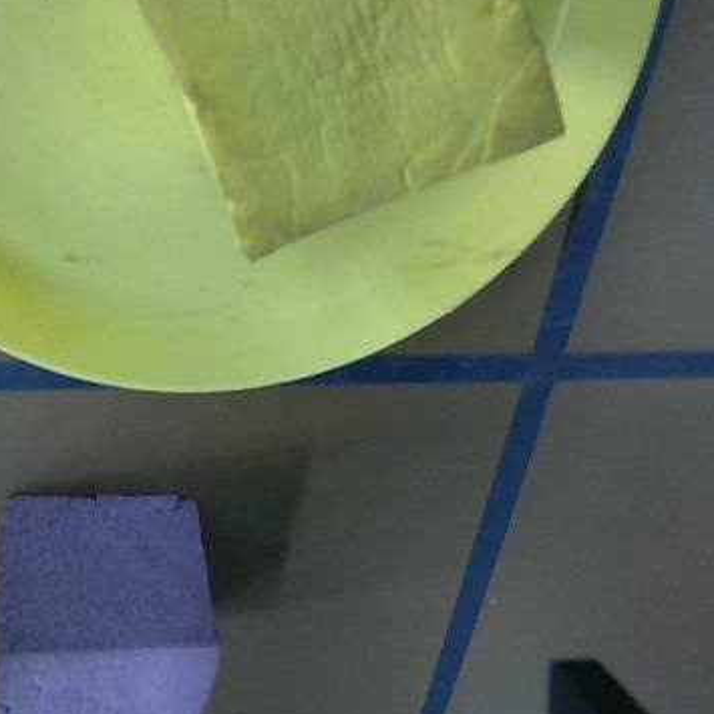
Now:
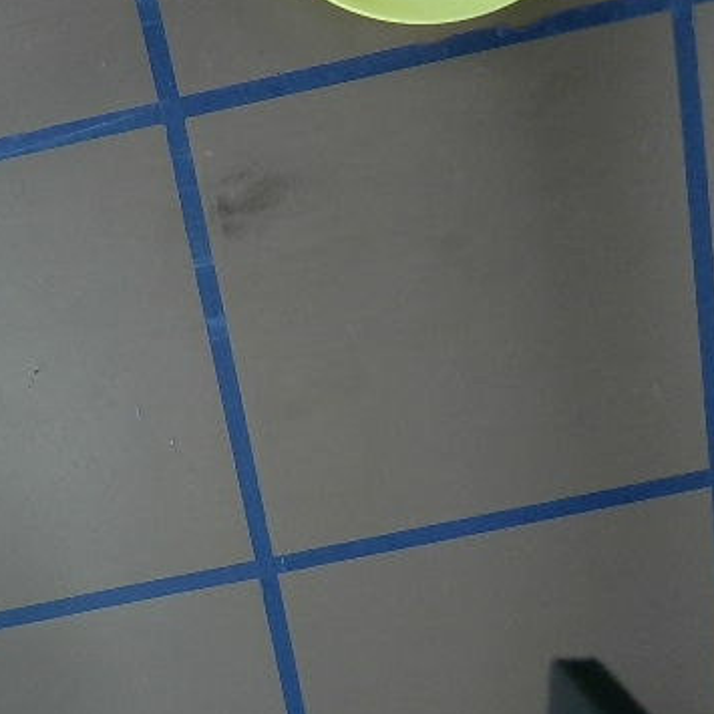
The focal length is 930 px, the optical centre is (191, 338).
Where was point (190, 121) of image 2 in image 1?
out of view
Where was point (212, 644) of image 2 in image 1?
out of view
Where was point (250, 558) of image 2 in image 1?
out of view
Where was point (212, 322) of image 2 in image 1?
out of view
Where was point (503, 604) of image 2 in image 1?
out of view
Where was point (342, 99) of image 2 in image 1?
out of view
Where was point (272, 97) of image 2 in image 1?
out of view
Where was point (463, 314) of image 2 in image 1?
hidden
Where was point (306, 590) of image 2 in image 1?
out of view
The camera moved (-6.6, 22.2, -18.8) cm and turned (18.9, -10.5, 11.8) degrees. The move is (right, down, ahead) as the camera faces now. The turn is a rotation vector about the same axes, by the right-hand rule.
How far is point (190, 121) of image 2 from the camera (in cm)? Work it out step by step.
Same point in image 1: out of view, so can't triangulate
Depth: about 43.5 cm
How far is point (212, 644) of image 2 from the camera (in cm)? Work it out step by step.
Same point in image 1: out of view, so can't triangulate
Depth: about 50.4 cm
